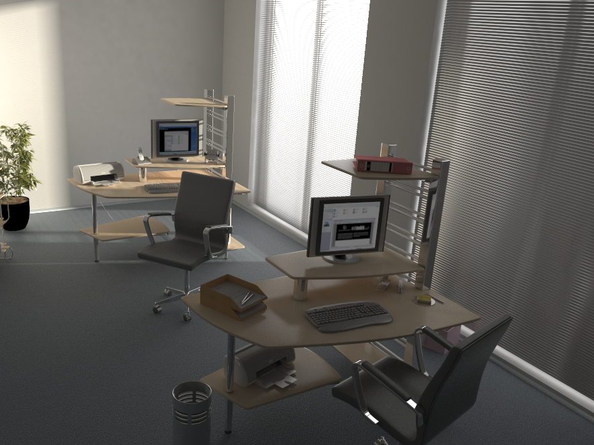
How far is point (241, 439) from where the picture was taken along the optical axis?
341cm

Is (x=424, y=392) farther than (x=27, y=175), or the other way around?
(x=27, y=175)

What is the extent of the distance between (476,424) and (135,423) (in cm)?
207

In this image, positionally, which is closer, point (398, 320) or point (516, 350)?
point (398, 320)

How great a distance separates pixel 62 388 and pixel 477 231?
311 centimetres

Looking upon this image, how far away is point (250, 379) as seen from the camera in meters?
3.40

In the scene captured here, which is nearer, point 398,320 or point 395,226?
point 398,320

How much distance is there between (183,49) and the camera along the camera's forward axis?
23.8 ft

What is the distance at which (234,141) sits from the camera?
7.55 m

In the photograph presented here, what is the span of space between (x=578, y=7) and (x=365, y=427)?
286cm

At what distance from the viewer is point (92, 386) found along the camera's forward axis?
12.4ft

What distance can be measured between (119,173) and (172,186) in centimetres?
55

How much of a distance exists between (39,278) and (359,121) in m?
3.17

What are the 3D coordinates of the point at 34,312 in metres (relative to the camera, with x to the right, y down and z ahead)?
(-2.05, 0.71, 4.64)

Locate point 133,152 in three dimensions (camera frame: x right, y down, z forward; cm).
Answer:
(-200, -86, 730)

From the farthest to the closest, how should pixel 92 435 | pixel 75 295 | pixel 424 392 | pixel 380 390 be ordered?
pixel 75 295, pixel 92 435, pixel 380 390, pixel 424 392

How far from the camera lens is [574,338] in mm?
3944

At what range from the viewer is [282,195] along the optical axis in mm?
6854

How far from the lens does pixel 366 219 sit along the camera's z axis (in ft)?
12.0

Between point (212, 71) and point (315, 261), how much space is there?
4.56 m

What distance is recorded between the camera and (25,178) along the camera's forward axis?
613cm

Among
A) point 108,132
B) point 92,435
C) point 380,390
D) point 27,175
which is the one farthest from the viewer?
point 108,132

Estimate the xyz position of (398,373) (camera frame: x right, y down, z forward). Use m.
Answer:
(0.54, 0.80, 3.18)
